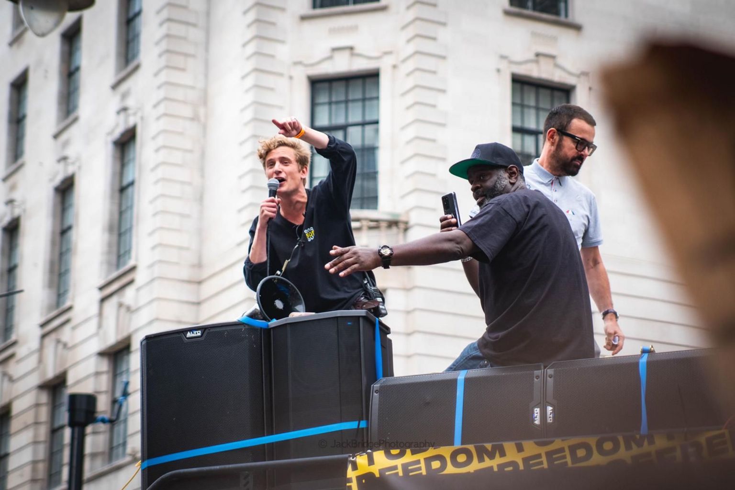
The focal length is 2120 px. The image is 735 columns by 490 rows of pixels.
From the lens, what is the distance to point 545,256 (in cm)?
844

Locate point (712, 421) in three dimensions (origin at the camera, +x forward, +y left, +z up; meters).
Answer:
(6.95, -1.13, -0.58)

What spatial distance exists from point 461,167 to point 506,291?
0.87 m

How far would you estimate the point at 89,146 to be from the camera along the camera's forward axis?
42716 mm

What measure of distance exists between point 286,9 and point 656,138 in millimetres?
33680

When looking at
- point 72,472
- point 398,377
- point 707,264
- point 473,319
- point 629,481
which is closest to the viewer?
point 707,264

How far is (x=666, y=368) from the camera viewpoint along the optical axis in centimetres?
740

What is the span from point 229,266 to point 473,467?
27.8 meters

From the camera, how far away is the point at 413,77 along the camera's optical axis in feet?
113

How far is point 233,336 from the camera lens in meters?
9.07

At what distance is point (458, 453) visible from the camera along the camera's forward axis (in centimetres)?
775

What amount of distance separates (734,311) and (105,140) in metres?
39.5

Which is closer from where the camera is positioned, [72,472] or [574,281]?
[574,281]

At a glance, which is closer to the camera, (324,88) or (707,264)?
(707,264)

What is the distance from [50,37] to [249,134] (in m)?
11.7

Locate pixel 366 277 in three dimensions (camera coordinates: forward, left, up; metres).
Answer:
(9.97, 0.00, -0.15)

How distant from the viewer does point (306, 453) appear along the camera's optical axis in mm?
8716

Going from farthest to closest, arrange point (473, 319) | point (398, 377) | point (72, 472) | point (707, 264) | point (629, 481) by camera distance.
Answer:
point (473, 319), point (72, 472), point (398, 377), point (629, 481), point (707, 264)

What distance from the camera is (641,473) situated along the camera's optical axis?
22.7ft

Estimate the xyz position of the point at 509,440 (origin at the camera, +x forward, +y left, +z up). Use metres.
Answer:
(7.80, -0.52, -0.72)

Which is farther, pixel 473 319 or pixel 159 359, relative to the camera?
pixel 473 319

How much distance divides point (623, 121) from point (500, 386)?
559 cm

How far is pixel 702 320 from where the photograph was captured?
8.00 ft
